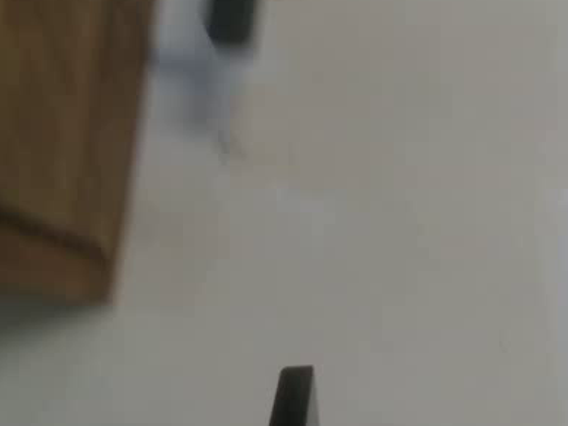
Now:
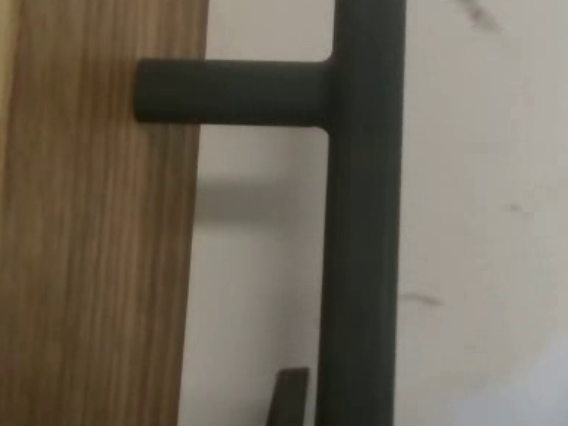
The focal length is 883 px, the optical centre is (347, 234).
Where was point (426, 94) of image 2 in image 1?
out of view
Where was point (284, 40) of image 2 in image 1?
out of view
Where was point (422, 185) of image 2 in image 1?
out of view
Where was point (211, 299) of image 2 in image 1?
out of view
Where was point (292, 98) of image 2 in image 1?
out of view
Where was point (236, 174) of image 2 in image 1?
out of view
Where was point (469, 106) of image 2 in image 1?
out of view
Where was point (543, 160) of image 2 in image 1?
out of view
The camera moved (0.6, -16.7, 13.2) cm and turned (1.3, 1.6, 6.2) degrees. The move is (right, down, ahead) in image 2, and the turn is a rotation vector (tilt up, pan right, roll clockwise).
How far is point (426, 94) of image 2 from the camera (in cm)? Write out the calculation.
Match in image 1: out of view, so can't triangulate
Depth ≈ 24.9 cm
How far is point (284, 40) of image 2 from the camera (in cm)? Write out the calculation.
Match in image 1: out of view, so can't triangulate
Depth ≈ 25.6 cm
